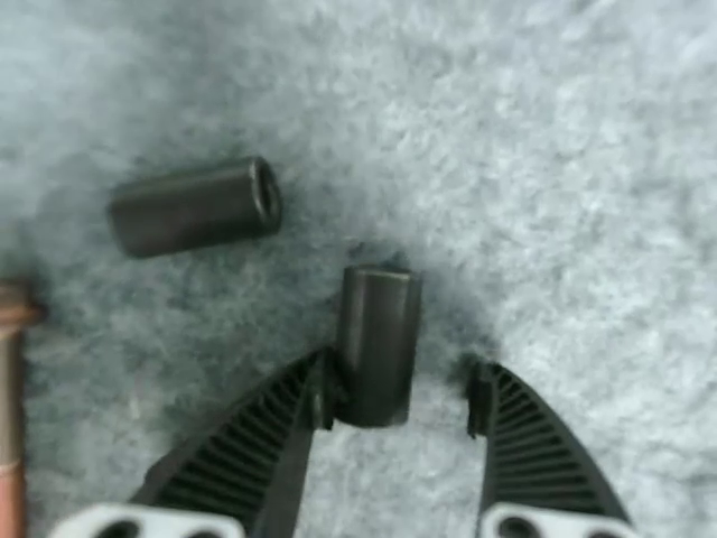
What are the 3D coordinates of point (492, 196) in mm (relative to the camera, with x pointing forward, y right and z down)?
(128, 31, -18)

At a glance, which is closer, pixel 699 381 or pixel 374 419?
pixel 374 419

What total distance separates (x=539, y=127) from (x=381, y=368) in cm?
7.1

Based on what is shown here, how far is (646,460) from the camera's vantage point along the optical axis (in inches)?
5.35

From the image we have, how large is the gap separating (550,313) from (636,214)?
3.2 cm

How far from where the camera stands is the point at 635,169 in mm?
126

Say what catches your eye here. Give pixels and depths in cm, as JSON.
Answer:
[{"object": "black sleeve", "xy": [378, 337], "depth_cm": 11.2}, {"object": "grey worktop", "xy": [583, 168], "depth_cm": 12.6}]

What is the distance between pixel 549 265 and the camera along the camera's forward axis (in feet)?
0.426

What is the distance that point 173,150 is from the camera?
13.2cm

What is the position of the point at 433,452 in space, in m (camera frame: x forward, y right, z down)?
(0.139, 0.017, 0.050)

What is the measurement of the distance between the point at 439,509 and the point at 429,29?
0.418 ft

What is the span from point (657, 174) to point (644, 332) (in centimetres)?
4.0

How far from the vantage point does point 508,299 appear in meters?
0.132

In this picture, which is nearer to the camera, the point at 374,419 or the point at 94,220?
the point at 374,419

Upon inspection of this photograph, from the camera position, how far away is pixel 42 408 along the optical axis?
14.3 cm

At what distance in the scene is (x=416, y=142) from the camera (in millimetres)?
128

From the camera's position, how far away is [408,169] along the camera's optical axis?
12.9 centimetres
